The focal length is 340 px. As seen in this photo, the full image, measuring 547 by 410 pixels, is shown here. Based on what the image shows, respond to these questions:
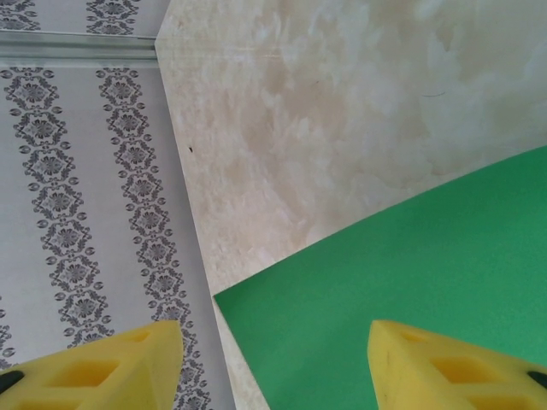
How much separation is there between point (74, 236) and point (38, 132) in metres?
0.172

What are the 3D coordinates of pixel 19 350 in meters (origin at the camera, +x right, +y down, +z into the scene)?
(-0.383, 0.214, 0.500)

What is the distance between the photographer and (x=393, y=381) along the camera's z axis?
0.075 meters

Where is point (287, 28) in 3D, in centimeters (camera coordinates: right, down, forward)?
(1.1, -14.6, 27.0)

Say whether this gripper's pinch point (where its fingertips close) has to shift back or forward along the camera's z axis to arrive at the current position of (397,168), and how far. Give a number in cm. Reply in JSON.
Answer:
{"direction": "forward", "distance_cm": 11.5}

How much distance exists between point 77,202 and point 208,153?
249 mm

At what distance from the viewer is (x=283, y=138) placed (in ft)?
1.010

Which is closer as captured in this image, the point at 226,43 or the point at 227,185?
the point at 226,43

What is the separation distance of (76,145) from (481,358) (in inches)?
24.35

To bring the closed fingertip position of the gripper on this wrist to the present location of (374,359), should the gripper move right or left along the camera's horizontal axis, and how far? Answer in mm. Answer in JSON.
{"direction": "right", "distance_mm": 26}

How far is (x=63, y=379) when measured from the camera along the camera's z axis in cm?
6.6

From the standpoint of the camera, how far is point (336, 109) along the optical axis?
0.243 m

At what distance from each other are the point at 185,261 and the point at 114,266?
0.394ft

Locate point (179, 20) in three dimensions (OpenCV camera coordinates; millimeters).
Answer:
(-131, -261, 463)

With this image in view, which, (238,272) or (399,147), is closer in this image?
(399,147)

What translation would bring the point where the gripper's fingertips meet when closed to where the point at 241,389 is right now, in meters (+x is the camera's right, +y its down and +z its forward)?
(-0.056, 0.273, 0.474)

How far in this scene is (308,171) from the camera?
286 millimetres

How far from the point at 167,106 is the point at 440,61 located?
0.507 metres

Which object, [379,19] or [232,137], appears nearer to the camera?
[379,19]

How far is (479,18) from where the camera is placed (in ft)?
0.500

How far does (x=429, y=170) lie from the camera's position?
0.624ft

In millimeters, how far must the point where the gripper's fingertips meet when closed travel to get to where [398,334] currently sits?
33

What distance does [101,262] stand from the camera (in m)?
0.557

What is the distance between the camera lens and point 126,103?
586 mm

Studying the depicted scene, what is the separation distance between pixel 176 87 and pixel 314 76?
346 millimetres

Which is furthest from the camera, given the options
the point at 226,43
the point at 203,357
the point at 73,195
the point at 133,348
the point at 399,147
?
the point at 203,357

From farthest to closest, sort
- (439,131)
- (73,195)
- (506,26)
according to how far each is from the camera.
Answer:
(73,195) → (439,131) → (506,26)
